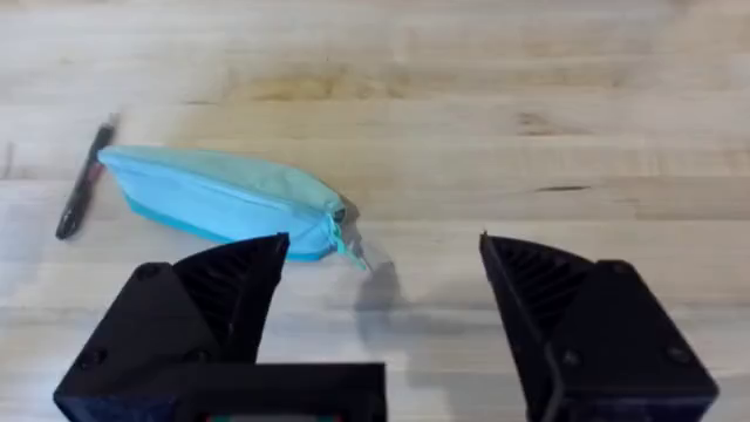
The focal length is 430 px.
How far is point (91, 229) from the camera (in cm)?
45.7
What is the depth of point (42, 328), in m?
0.436
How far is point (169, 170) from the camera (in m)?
0.363
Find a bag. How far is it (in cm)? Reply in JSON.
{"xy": [224, 194], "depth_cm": 35.7}
